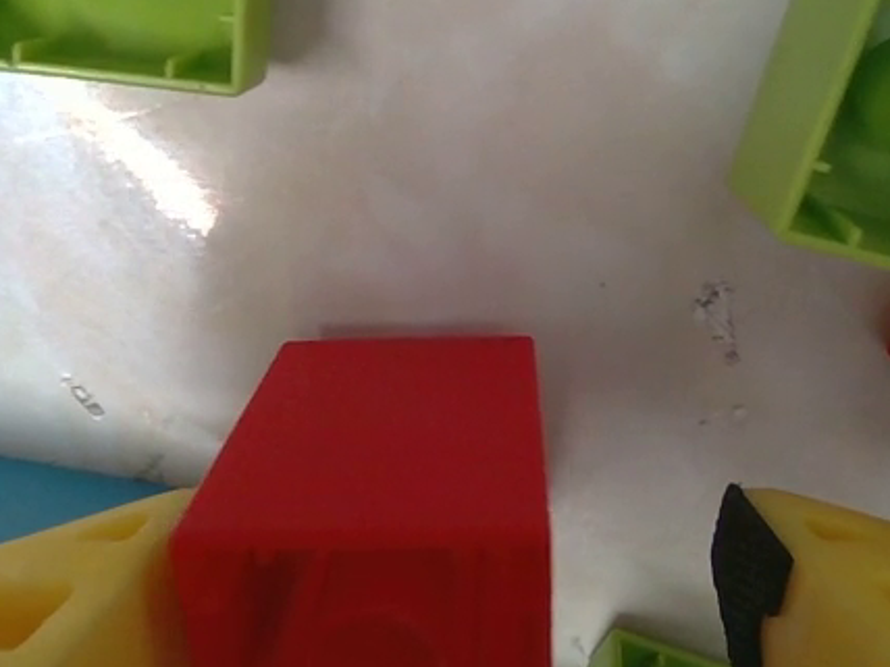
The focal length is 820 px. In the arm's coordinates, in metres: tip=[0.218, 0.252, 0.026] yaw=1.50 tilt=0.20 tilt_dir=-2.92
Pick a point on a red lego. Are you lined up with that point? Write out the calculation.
Red lego: pixel (367, 524)
Where the gripper would land: (475, 529)
Gap right in the image ≈ -0.008 m
Gap up in the image ≈ 0.017 m
Image right, in the arm's axes = (cos(yaw), sin(yaw)) = (cos(1.50), sin(1.50)) = (0.071, 0.997)
Image up, in the arm's axes = (-sin(yaw), cos(yaw)) = (-0.997, 0.071)
Move = gap right × image right + gap up × image up = -0.008 × (0.071, 0.997) + 0.017 × (-0.997, 0.071) = (-0.018, -0.007) m
Target = tip + move = (0.218, 0.252) + (-0.018, -0.007) = (0.200, 0.245) m
Distance to move = √((-0.018)² + (-0.007)²) = 0.019 m
Lined up (within 0.02 m)? 0.019 < 0.02, so yes
